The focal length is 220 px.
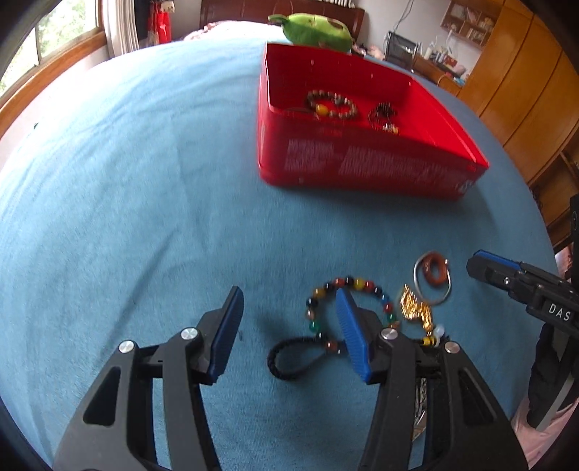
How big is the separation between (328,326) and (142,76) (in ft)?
1.618

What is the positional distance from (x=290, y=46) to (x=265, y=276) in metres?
0.307

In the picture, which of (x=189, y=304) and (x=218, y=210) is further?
(x=218, y=210)

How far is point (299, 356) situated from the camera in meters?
0.124

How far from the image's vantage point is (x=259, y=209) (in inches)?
6.51

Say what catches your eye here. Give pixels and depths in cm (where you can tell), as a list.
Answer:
- gold chain (414, 308)
- dark necklace (384, 114)
- brown bead bracelet (331, 105)
- multicoloured bead bracelet (347, 283)
- silver bangle (432, 277)
- red tray (362, 170): 16.9 cm

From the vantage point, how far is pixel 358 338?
0.255ft

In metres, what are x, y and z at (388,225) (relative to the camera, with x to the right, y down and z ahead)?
(0.085, -0.011, 0.181)

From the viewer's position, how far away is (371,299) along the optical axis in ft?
0.488

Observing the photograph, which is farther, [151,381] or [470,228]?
[470,228]

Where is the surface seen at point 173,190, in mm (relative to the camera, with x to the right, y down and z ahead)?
(-95, -39, 160)

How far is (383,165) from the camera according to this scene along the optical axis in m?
0.164

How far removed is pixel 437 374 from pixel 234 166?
7.69 inches

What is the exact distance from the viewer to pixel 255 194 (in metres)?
0.171

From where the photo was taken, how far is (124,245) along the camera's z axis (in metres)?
0.133

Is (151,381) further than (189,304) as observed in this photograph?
No

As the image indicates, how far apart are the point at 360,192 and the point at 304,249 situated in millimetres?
81

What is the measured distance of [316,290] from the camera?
142 mm
